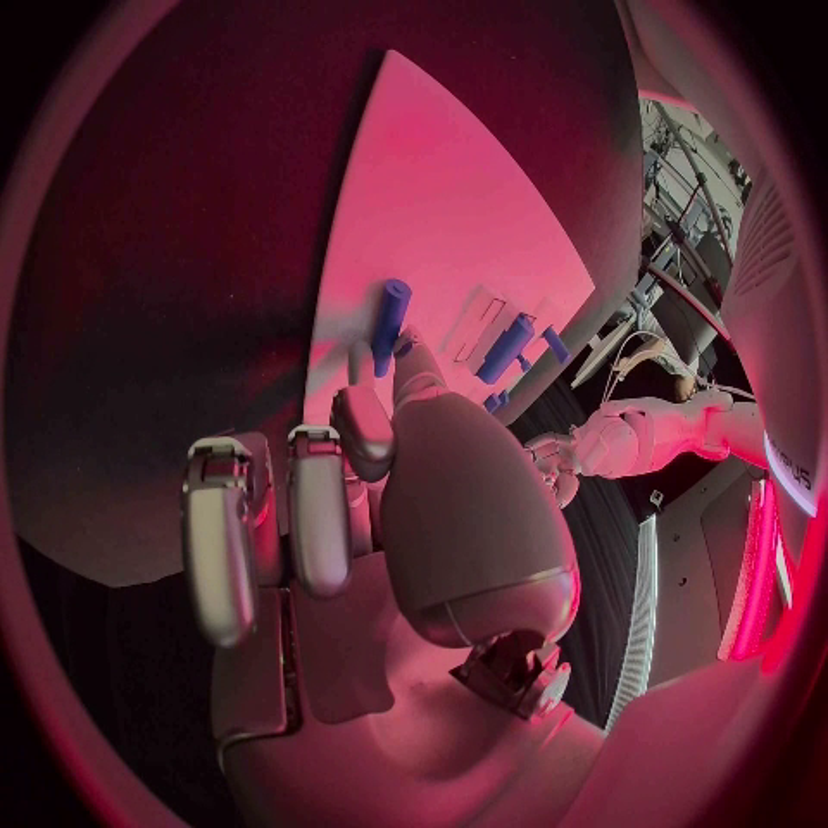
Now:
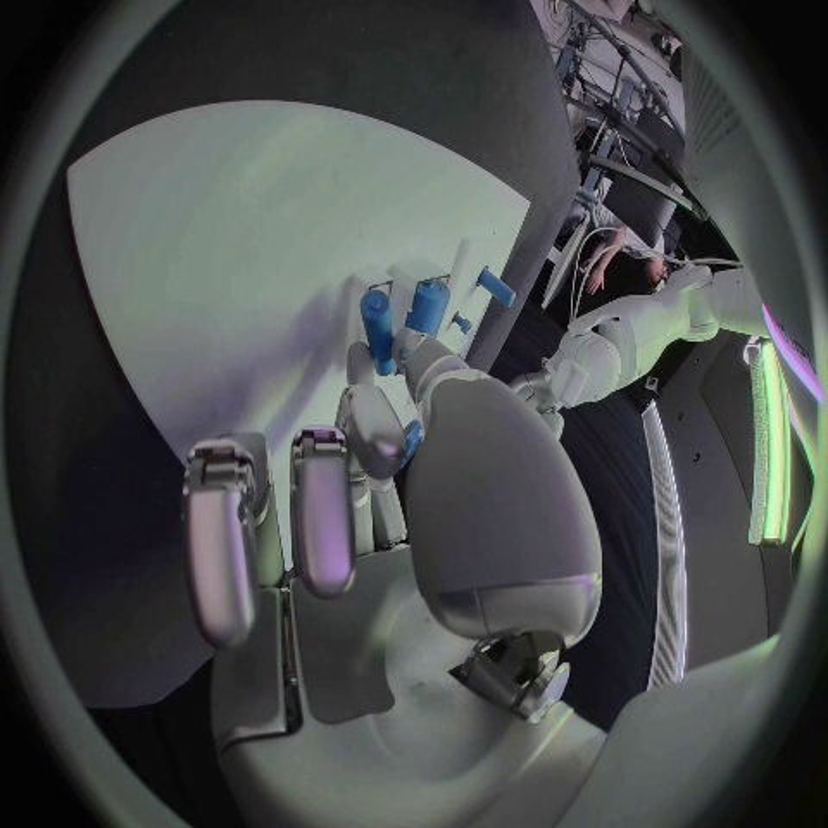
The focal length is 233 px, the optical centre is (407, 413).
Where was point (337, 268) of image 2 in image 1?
[475, 272]
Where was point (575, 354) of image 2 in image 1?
[601, 430]
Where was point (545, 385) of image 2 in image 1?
[570, 448]
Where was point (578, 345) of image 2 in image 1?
[605, 424]
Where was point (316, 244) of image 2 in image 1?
[474, 248]
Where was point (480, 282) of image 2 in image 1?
[544, 335]
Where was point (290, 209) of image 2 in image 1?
[473, 216]
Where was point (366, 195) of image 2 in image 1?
[510, 234]
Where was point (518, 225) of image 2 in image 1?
[580, 303]
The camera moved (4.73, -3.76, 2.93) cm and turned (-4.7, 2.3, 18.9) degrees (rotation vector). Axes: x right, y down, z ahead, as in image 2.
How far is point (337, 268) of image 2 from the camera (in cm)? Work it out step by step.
Same point in image 1: (475, 272)
Lens distortion: too large to triangulate
Depth ≈ 10.7 cm
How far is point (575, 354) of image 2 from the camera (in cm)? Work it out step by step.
Same point in image 1: (601, 430)
Lens distortion: too large to triangulate
Depth ≈ 30.1 cm
